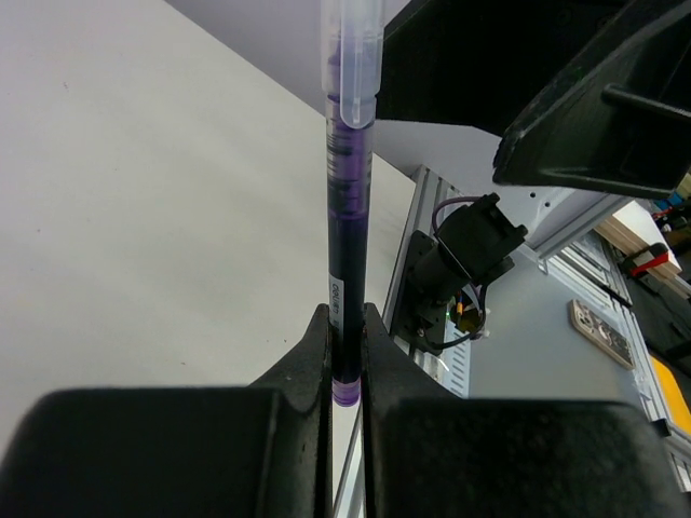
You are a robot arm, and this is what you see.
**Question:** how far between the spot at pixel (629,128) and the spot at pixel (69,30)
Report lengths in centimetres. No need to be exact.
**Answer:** ~60 centimetres

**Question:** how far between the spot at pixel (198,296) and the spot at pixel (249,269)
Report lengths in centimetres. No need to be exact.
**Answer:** ~7 centimetres

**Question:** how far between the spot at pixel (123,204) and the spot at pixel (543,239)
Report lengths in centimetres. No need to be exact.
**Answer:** ~74 centimetres

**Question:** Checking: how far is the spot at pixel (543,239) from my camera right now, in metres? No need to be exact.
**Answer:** ~0.83 metres

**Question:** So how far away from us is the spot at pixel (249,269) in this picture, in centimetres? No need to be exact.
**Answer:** ~43 centimetres

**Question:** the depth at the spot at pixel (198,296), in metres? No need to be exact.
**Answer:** ~0.38 metres

